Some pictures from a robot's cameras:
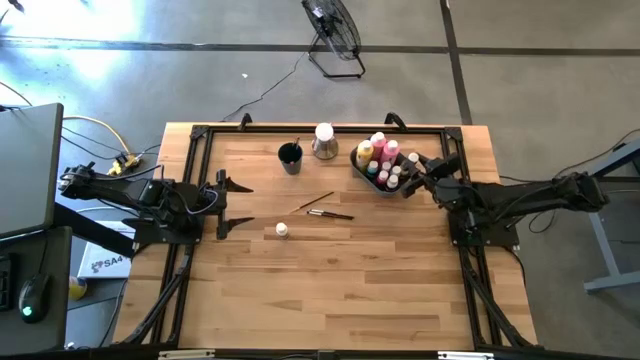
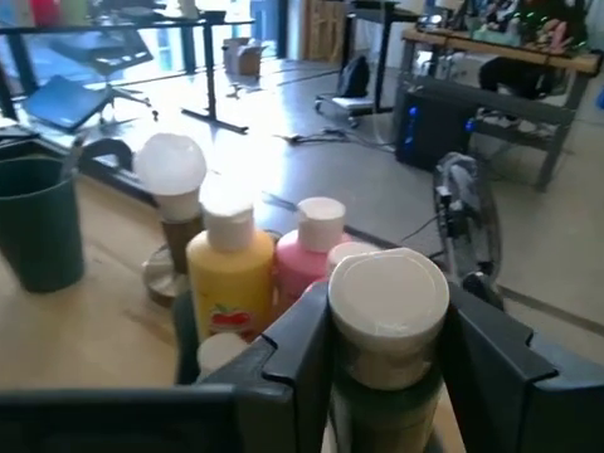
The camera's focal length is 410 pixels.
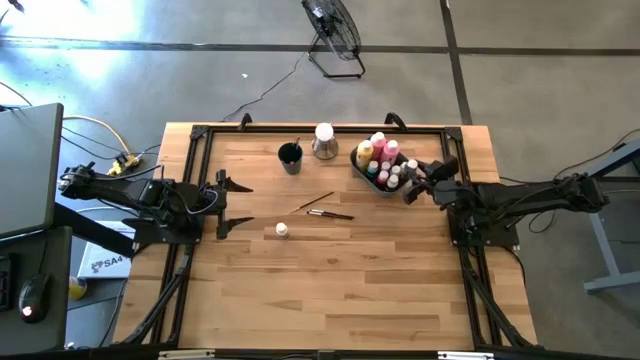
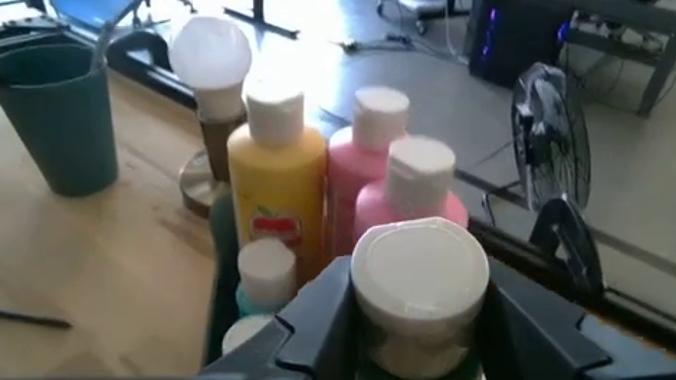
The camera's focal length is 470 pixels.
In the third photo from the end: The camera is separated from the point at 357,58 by 3.6 metres.
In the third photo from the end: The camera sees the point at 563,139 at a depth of 2.6 metres.
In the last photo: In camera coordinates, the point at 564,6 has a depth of 2.4 metres.
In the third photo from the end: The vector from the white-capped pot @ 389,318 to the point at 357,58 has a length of 3.8 metres.
